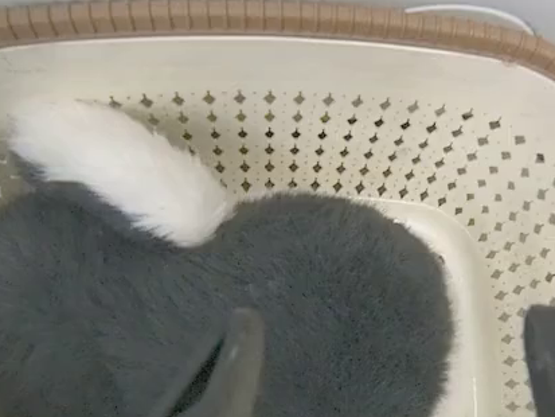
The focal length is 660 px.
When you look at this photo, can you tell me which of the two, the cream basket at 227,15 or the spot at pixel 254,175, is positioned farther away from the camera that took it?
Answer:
The spot at pixel 254,175
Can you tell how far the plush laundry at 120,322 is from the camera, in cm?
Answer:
25.9 centimeters
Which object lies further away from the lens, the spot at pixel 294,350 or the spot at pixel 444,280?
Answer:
The spot at pixel 444,280
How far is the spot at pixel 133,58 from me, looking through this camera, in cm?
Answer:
26.5 centimeters
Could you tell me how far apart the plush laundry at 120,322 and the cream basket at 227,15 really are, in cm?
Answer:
11.9 centimeters
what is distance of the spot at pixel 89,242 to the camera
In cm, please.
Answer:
26.9 centimeters
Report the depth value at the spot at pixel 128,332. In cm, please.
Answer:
25.8 centimeters
